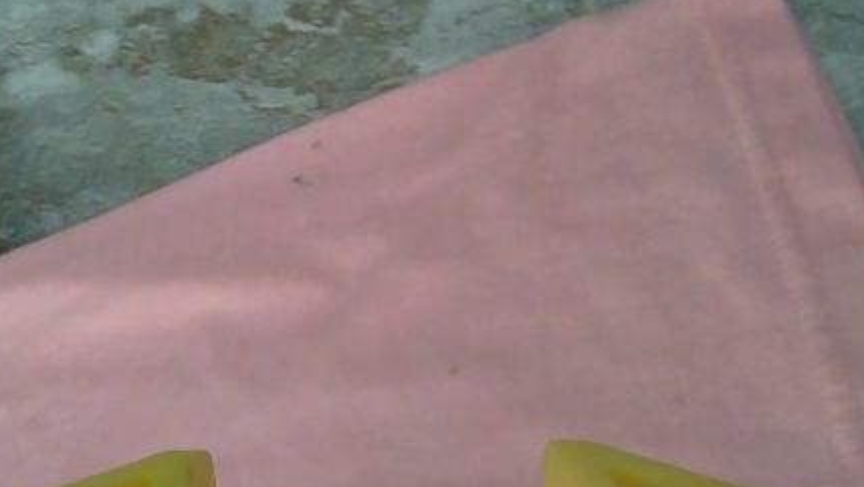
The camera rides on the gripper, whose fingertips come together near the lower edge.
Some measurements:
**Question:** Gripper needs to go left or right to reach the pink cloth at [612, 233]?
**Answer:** right

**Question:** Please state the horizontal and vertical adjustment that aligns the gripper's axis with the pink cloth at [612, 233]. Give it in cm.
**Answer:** right 6.3 / down 2.8

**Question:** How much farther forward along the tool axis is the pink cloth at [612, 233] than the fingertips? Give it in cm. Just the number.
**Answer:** 11.3

